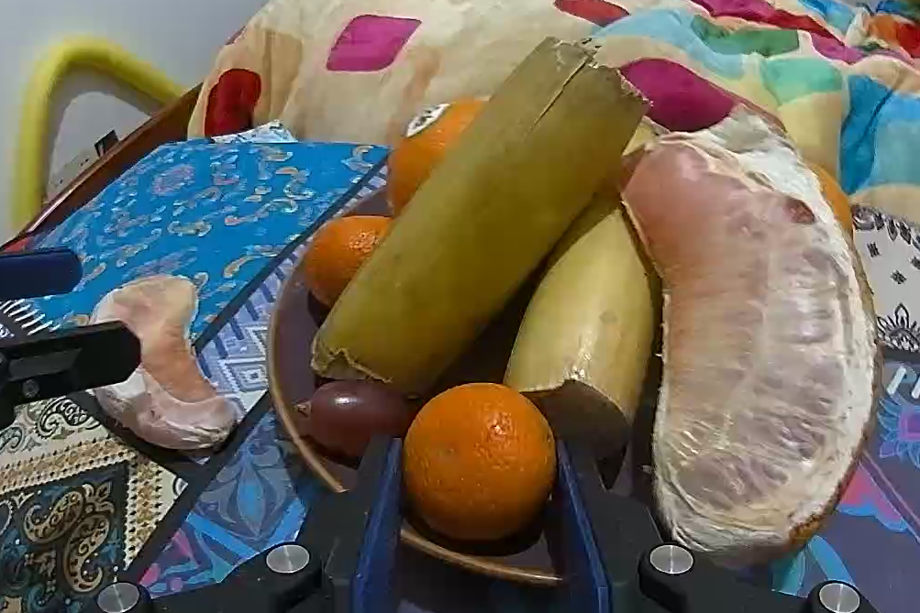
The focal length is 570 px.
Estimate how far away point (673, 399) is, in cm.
11.6
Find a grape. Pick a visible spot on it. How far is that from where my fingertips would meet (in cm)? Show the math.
Where the fingertips would meet: pixel (476, 473), depth: about 12.9 cm
Grape: pixel (343, 418), depth: about 13.2 cm
Forward = object depth - fingertip depth = 13.2 - 12.9 = 0.3 cm
Right of the fingertips: about -3.2 cm
Down from the fingertips: about -1.2 cm
Total distance = sqrt(forward^2 + right^2 + down^2) = sqrt(0.3^2 + (-3.2)^2 + (-1.2)^2) = 3.4 cm
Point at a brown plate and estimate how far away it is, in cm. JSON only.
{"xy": [526, 563], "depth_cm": 10.9}
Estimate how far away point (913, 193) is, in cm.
33.6
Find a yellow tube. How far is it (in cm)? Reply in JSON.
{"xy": [94, 53], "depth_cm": 96.9}
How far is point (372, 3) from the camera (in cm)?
56.3
